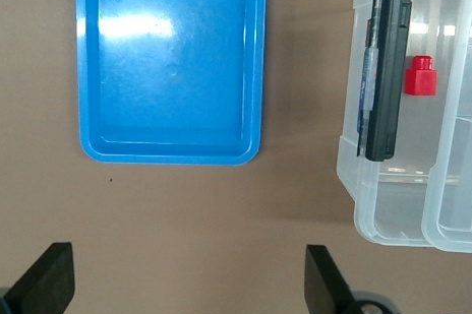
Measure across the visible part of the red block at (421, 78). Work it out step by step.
Real span: about 5.8 cm
Opposite edges: (421, 55), (421, 96)
Span in the image = 96 - 55 = 41 px
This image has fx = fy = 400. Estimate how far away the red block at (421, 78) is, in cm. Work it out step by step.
Distance from the camera = focal length * real span / span in the image = 400 * 5.8 / 41 = 56.6 cm
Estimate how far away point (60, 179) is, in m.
0.615
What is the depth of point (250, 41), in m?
0.568
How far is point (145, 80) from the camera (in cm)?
59.2
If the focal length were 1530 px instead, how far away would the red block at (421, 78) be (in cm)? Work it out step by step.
Distance from the camera = focal length * real span / span in the image = 1530 * 5.8 / 41 = 216.4 cm
